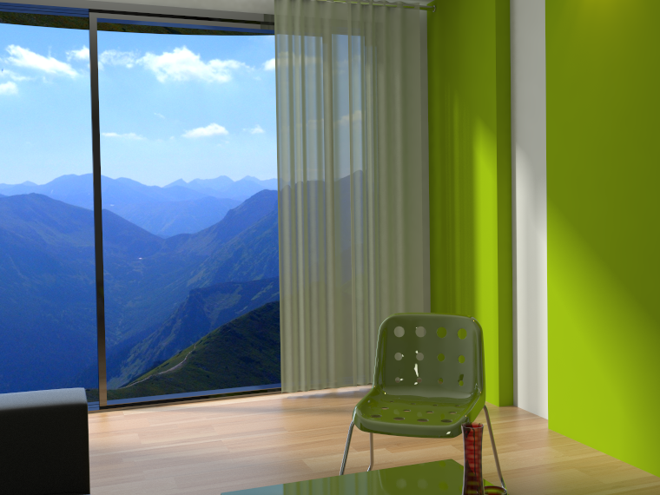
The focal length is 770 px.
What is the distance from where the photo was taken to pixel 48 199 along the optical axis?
409 inches

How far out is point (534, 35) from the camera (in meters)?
4.34

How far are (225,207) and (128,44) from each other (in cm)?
261

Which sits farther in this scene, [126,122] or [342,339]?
[126,122]

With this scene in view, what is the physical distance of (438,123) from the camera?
525cm

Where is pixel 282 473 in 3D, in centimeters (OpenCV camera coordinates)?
(-22, 104, 358)

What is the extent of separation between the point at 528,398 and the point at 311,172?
6.39ft

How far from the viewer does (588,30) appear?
375cm

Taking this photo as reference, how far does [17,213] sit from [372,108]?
679 cm

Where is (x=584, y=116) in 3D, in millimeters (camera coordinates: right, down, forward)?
(1270, -651, 3796)

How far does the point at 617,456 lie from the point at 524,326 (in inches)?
41.0

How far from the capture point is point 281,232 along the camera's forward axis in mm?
4981

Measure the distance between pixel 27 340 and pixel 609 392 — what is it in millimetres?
8575

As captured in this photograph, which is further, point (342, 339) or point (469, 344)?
point (342, 339)

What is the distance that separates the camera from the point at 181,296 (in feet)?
36.1

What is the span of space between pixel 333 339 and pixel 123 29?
7221 mm

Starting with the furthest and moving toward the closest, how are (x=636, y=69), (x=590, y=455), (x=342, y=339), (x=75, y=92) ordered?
(x=75, y=92) > (x=342, y=339) > (x=590, y=455) > (x=636, y=69)

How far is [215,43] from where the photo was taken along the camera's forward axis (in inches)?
429

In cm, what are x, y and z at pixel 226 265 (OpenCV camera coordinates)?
(-148, 25, 1107)

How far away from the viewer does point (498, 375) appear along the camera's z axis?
4643 millimetres

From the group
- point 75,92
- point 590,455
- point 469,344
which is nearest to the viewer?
point 469,344

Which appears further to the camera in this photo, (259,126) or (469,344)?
(259,126)

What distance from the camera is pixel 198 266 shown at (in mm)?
11019
